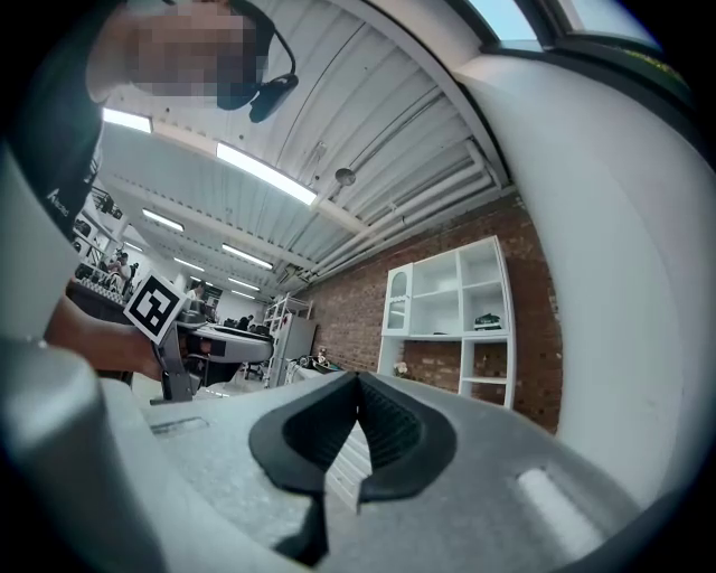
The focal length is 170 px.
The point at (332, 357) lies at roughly 2.7 m from the camera.
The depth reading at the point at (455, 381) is 1.2 m.
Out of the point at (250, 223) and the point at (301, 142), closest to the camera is the point at (301, 142).
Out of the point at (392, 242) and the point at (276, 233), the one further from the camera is the point at (276, 233).
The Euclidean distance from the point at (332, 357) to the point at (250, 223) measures 3.2 m.
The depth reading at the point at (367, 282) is 2.7 m.
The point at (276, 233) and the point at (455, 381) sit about 3.9 m from each other.
